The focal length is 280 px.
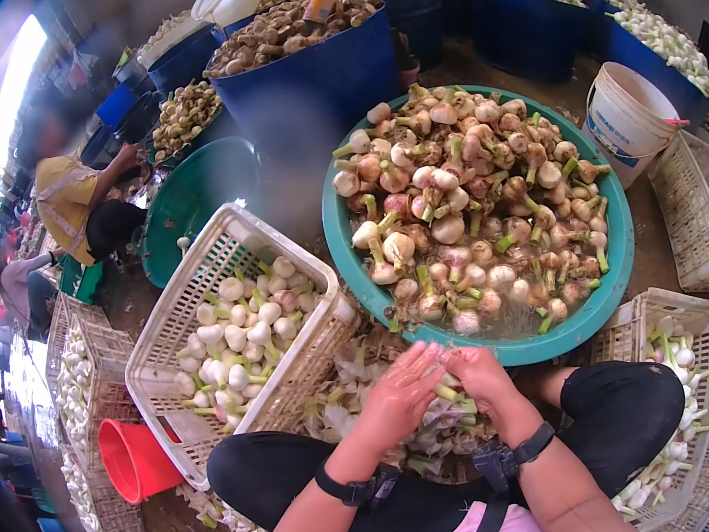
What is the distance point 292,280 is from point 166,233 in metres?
0.615

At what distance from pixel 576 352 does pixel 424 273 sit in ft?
1.548

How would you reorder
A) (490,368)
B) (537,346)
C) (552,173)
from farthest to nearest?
1. (552,173)
2. (537,346)
3. (490,368)

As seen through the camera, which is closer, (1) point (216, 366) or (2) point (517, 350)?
(2) point (517, 350)

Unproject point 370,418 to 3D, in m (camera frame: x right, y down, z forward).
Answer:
(0.016, 0.177, 0.295)

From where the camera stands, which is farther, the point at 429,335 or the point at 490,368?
the point at 429,335

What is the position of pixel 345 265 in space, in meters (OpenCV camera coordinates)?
(-0.016, -0.002, 0.546)

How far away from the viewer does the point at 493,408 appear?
285 mm

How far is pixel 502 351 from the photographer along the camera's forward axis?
422 millimetres

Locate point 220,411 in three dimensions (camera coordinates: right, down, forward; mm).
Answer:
(-364, 380, 618)

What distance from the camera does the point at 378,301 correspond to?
0.505 m

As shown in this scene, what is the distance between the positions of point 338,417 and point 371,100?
766mm

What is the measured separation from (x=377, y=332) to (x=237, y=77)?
708 mm

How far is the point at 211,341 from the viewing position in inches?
23.53

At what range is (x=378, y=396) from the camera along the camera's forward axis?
1.004 feet

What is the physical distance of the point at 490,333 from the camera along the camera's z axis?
0.487m

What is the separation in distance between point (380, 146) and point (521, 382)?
0.611 metres

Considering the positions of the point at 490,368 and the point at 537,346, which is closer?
the point at 490,368

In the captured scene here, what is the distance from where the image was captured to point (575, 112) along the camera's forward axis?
0.822 m

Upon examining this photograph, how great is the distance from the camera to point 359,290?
525mm

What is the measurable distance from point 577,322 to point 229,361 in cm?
76.1

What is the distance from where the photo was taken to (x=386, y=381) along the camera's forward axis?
319 mm

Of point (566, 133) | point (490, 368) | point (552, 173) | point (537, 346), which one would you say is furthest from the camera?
point (566, 133)
